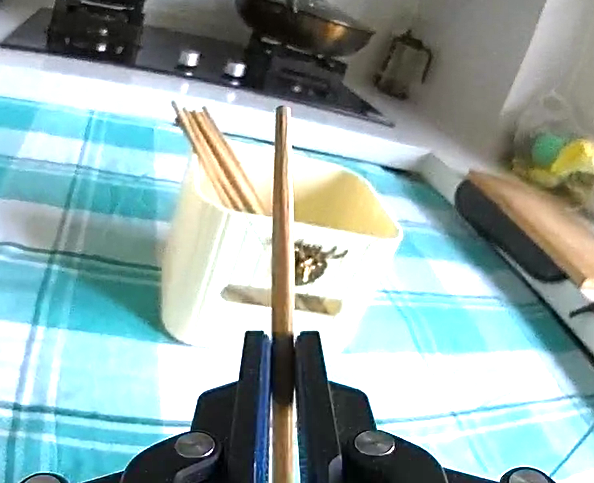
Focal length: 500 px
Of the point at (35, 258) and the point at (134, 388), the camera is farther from the point at (35, 258).
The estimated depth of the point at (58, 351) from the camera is 32.0cm.
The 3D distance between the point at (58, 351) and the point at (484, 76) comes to 108.9cm.
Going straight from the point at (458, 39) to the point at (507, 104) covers 26.5cm.
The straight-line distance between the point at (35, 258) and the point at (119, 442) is 19.4cm.
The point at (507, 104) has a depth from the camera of 102.2cm.
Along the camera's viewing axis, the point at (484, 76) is 108.3cm out.
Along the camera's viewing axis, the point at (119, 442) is 28.1cm out.
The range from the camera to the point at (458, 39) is 116.8cm.
